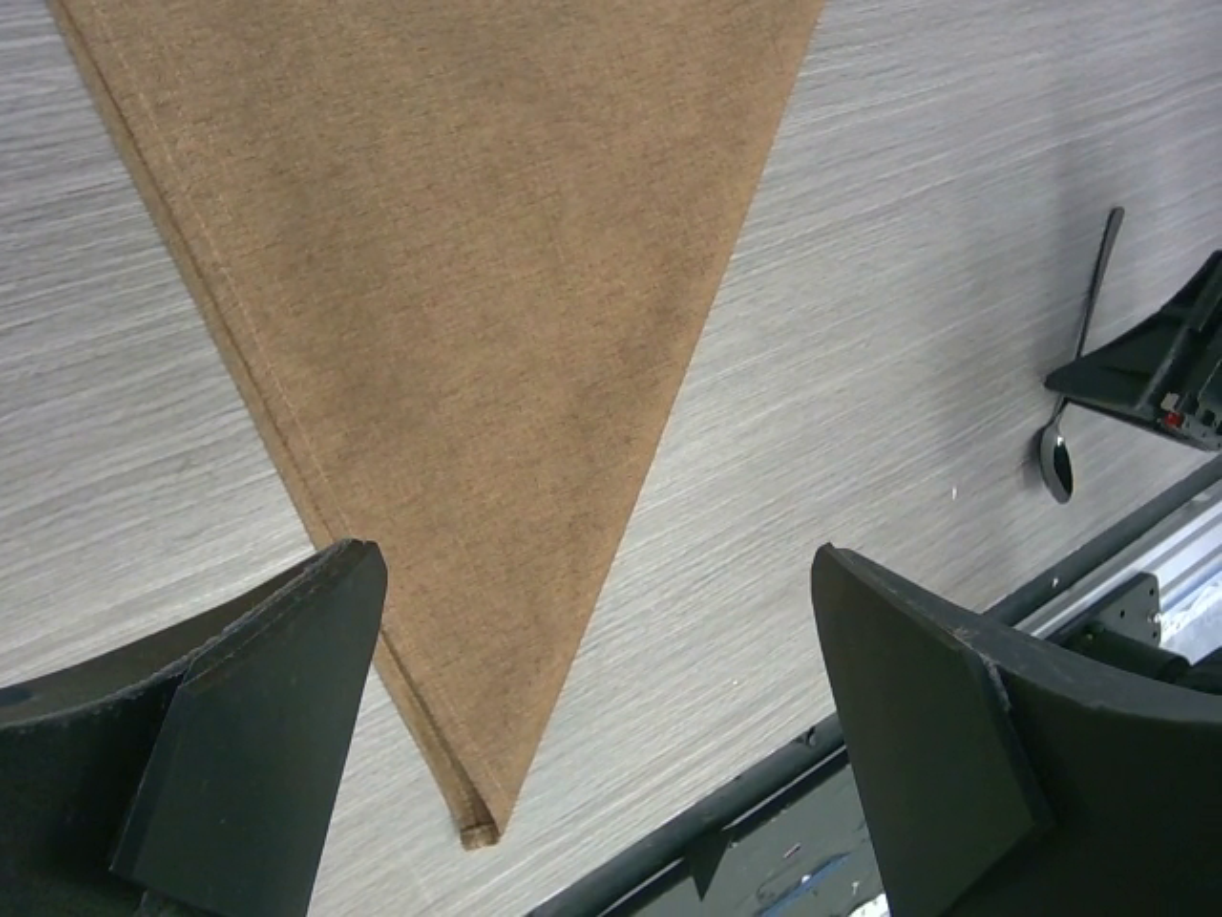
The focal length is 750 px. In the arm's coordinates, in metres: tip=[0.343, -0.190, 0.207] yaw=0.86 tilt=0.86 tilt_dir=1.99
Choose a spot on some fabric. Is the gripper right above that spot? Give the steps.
Fabric: at (451, 218)
Spot straight below the gripper: (401, 456)
Error right in the image ≈ 0.022 m
Error up in the image ≈ 0.100 m
Image right, in the arm's axes = (cos(yaw), sin(yaw)) = (cos(0.86), sin(0.86)) = (0.652, 0.758)
Image up, in the arm's axes = (-sin(yaw), cos(yaw)) = (-0.758, 0.652)
Move = error right × image right + error up × image up = 0.022 × (0.652, 0.758) + 0.100 × (-0.758, 0.652) = (-0.061, 0.082) m
Target = tip + move = (0.343, -0.190) + (-0.061, 0.082) = (0.282, -0.108) m
Distance to move = √((-0.061)² + 0.082²) = 0.102 m
Lined up (within 0.02 m)? 0.102 ≥ 0.02, so no
